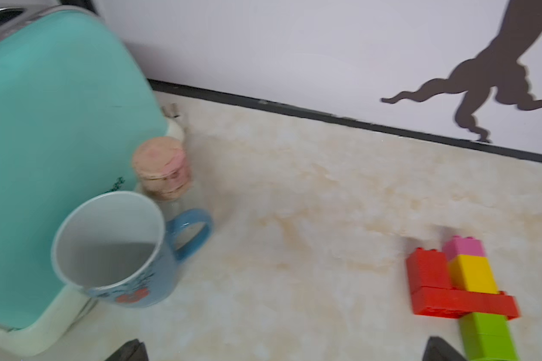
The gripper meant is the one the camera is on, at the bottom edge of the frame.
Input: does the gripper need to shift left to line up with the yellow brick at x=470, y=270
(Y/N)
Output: N.
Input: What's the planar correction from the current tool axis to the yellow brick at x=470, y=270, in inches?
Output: 8.1 inches to the right, 4.8 inches down.
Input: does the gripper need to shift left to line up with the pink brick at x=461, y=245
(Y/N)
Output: N.
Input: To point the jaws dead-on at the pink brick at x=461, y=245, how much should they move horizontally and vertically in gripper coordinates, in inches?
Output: 8.1 inches to the right, 4.3 inches down.
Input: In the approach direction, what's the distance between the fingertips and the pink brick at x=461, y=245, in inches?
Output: Around 8.1 inches.
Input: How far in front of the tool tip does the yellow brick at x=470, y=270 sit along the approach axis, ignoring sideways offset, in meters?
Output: Around 0.182 meters.
